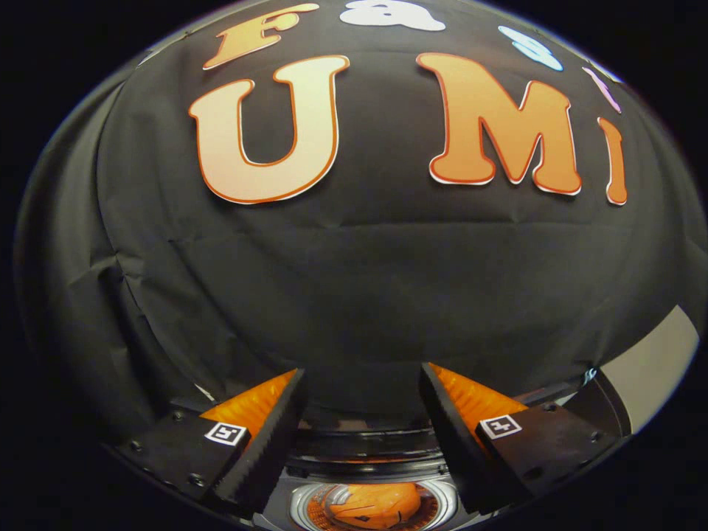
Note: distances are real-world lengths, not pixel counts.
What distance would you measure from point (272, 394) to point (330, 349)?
1.547 feet

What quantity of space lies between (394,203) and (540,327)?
0.554 m

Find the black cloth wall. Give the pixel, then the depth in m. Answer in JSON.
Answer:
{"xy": [363, 280], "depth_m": 0.468}

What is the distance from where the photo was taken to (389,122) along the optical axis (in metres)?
0.332

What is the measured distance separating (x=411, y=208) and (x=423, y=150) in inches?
4.76

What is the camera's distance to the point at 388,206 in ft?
1.317

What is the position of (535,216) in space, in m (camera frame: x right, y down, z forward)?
(0.369, -0.121, 0.382)

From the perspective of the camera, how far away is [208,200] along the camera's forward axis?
1.390 ft

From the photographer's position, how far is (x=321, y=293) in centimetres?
48.9

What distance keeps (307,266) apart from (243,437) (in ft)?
1.360

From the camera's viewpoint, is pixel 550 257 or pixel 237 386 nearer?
pixel 550 257

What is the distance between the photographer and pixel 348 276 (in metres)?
0.466

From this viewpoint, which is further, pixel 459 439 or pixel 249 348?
pixel 249 348

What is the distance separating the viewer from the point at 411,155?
35.7cm

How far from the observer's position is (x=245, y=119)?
13.39 inches

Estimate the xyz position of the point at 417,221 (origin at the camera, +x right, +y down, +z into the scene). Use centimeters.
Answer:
(11.1, -8.9, 40.9)

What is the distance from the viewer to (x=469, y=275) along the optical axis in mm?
446

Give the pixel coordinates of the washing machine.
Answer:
(363,450)

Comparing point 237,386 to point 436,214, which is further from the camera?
point 237,386

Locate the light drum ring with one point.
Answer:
(301,509)

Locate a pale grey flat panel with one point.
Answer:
(650, 361)
